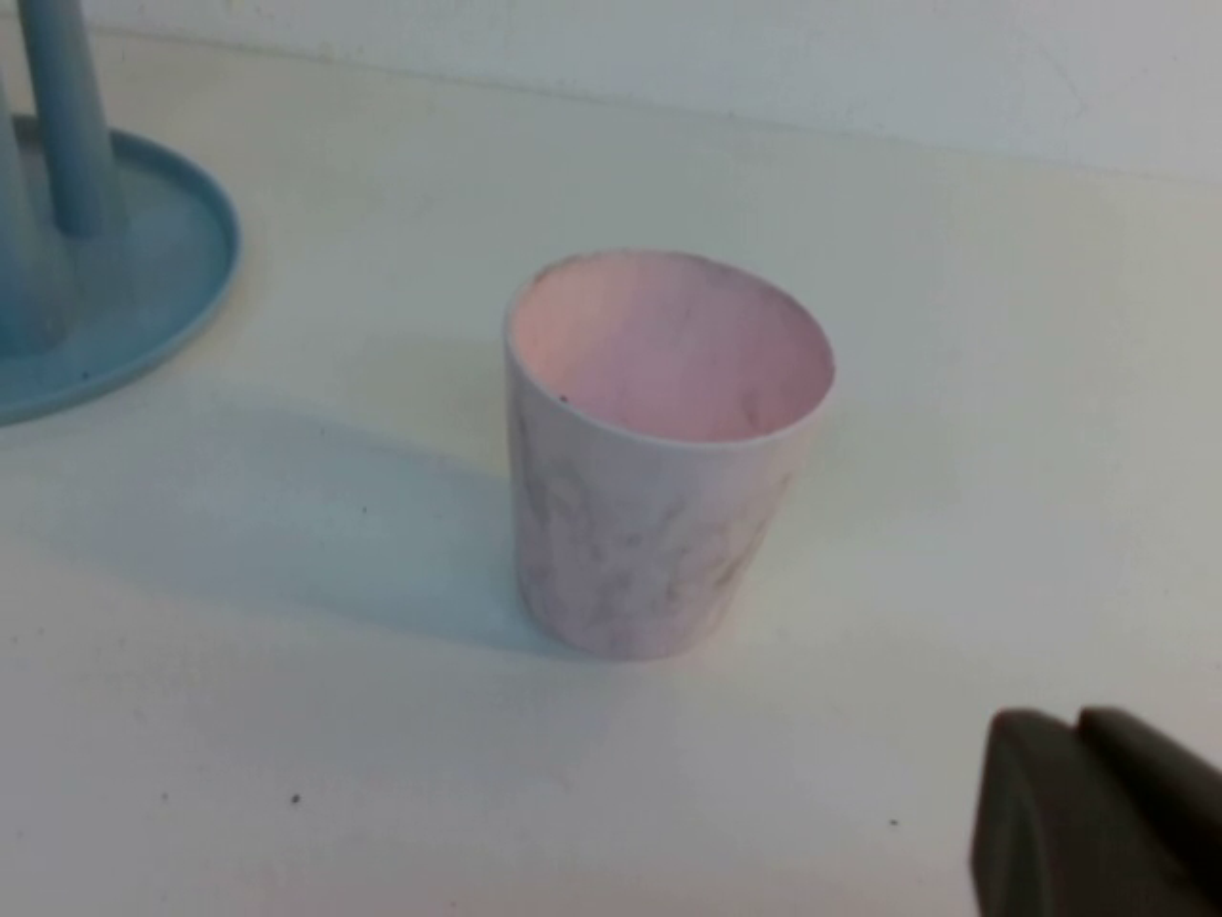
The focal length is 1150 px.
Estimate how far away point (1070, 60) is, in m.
0.561
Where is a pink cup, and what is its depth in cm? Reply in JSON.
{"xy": [673, 377], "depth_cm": 31.4}
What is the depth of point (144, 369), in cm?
36.4
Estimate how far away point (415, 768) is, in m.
0.269
